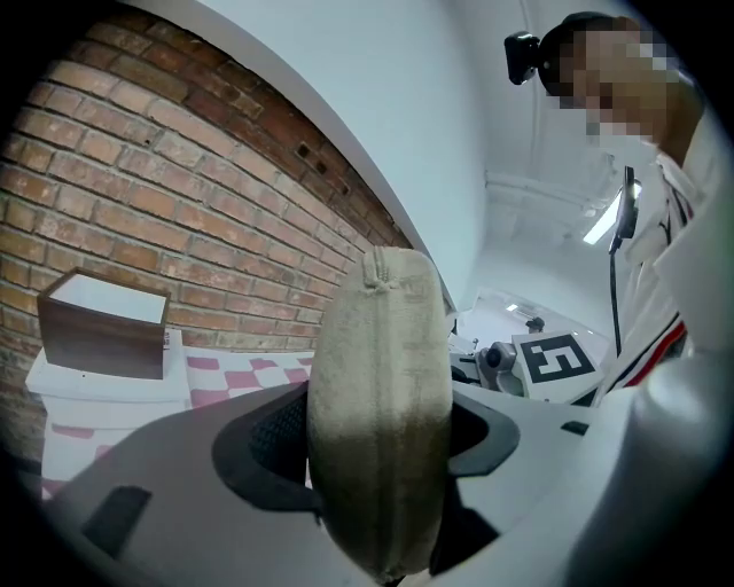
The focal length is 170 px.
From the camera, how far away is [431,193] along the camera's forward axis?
69.7 cm

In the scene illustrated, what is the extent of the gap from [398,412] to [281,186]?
53.0 centimetres

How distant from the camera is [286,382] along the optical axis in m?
0.45

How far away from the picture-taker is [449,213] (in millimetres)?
937

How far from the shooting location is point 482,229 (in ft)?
6.73

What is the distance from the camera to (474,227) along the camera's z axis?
1.61 metres

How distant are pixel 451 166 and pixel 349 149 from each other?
0.69 metres

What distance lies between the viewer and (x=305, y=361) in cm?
61.1

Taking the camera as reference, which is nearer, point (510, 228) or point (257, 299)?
point (257, 299)

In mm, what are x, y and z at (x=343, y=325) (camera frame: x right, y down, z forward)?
(-11, 14, 88)

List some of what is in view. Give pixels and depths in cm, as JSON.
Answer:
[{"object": "case", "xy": [383, 424], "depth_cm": 6.9}]

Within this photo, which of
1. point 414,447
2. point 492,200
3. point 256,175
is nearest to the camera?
point 414,447

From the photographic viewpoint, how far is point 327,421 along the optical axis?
7.3cm

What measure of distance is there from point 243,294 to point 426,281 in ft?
1.63

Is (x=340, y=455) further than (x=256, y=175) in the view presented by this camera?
No

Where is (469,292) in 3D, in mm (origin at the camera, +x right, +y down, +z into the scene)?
(1770, -80, 2704)

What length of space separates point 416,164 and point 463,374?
702mm

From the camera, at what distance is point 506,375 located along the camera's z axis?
11.6cm
